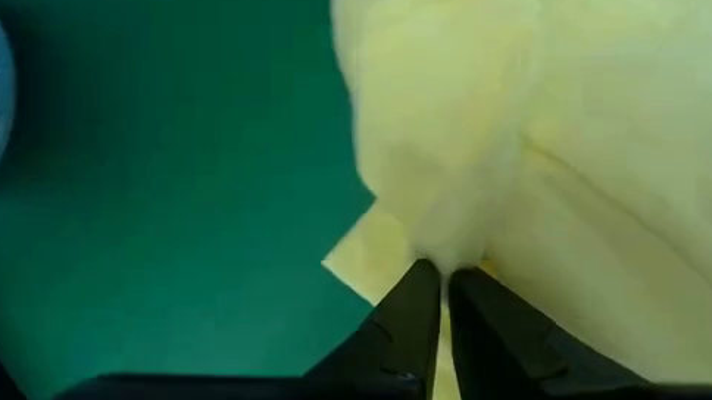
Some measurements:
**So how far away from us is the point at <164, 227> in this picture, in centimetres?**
Approx. 16.7 cm.

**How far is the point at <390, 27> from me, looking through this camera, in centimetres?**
Approx. 13.0 cm.

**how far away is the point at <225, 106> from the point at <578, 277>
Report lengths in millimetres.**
Approx. 118 mm.

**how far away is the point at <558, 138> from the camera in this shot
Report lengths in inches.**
Approx. 4.7 in.

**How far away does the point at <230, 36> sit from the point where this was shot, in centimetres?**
Approx. 15.5 cm.

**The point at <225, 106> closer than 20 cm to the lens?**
Yes.

